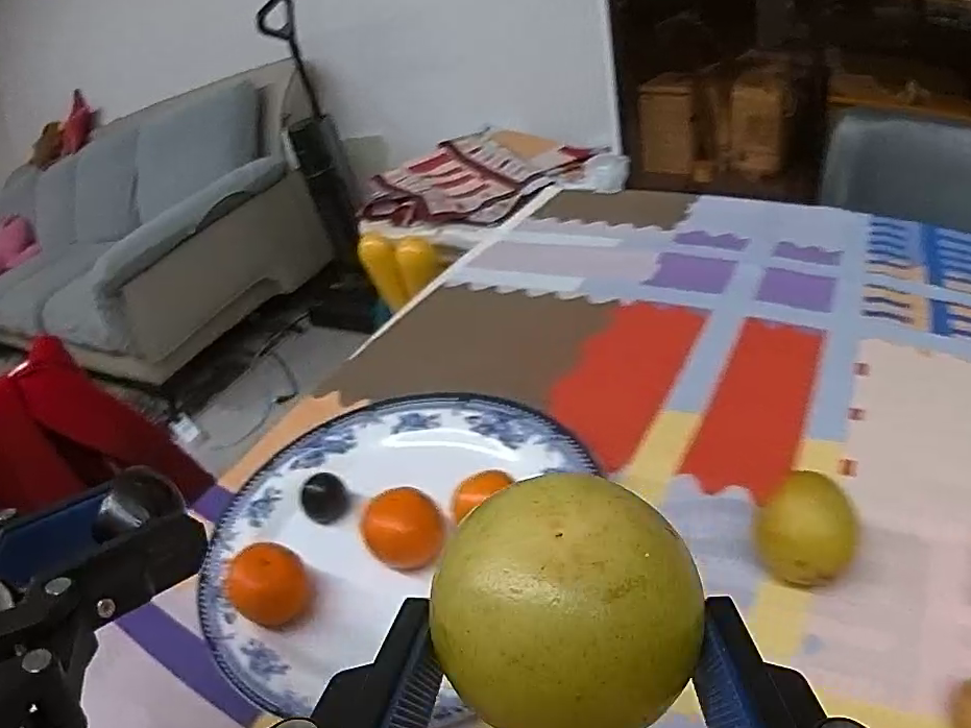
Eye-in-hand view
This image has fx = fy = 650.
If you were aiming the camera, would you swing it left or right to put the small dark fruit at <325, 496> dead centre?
left
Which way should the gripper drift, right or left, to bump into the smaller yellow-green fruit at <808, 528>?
right
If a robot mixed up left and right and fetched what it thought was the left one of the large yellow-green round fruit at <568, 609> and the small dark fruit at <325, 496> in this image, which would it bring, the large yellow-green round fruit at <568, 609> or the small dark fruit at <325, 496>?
the large yellow-green round fruit
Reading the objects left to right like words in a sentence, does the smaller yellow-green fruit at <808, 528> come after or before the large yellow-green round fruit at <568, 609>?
after
